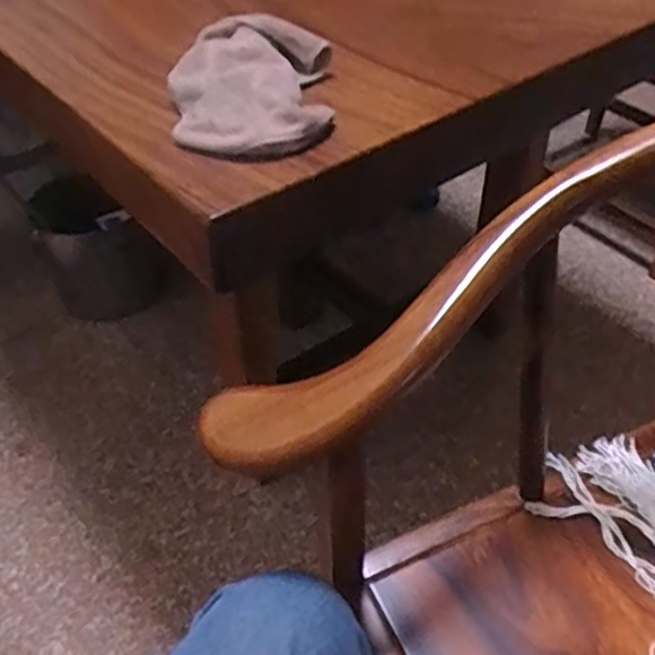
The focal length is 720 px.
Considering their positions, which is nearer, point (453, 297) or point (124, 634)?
point (453, 297)

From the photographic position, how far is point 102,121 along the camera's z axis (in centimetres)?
55.8

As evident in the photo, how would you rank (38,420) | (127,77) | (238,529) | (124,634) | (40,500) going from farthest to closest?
1. (38,420)
2. (40,500)
3. (238,529)
4. (124,634)
5. (127,77)

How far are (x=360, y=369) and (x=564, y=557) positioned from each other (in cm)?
31.2

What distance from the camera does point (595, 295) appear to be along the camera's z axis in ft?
5.312

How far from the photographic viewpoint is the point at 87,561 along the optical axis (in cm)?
120.1

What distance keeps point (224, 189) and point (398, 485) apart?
85.6 centimetres

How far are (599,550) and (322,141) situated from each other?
1.451 ft

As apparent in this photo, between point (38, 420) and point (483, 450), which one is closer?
point (483, 450)

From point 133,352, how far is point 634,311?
3.660 feet

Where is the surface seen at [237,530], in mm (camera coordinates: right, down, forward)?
(-153, 345, 1220)

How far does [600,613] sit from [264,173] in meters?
0.460

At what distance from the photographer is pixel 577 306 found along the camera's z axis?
1581mm

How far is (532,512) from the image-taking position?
2.237 feet

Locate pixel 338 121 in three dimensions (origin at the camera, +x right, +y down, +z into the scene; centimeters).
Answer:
(0.8, -16.0, 55.8)

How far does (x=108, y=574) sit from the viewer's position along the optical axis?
1178 millimetres

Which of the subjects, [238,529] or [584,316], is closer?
[238,529]

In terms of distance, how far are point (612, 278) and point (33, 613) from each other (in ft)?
4.479

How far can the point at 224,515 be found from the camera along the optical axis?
4.090ft

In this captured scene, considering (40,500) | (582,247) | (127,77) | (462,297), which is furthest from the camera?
(582,247)

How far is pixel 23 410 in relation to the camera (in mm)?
1511

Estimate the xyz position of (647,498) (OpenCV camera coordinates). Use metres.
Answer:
(0.306, 0.163, 0.683)

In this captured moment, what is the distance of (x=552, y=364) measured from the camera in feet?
4.750
